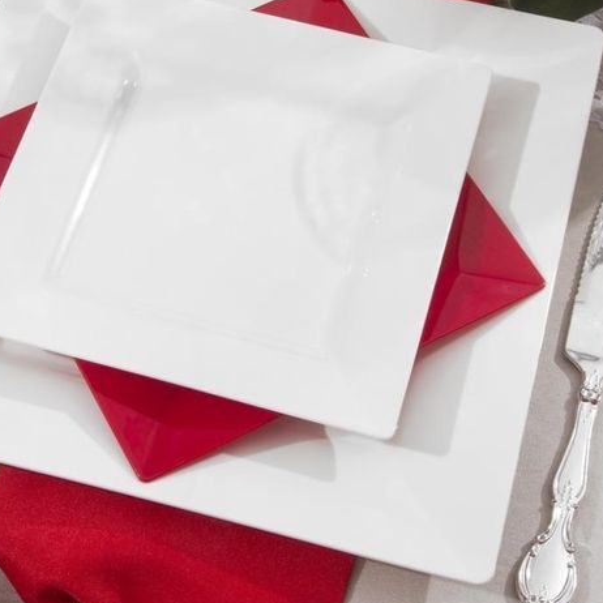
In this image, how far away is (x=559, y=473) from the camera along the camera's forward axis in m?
0.56

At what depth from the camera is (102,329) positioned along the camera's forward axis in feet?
1.66

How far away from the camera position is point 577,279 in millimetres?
612

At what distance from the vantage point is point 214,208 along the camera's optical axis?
55 cm

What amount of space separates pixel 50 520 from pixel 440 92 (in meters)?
0.30

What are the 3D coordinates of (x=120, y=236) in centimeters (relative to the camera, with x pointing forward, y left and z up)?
(54, 9, 3)

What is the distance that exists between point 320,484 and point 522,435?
11 cm

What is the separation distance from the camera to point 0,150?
1.88ft

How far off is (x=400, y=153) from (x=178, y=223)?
0.41 feet

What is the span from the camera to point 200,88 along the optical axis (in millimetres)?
579

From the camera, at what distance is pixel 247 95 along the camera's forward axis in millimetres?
579

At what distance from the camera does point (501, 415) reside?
1.71 feet

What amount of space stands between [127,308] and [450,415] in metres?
0.17

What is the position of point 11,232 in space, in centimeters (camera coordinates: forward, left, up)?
(53, 15, 3)

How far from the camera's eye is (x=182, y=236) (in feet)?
1.78

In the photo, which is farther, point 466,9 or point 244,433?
point 466,9

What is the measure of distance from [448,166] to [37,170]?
0.21 meters

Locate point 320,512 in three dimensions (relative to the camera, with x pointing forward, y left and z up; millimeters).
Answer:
(500, -9, -98)

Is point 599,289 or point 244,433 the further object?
point 599,289

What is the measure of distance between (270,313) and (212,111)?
0.41ft
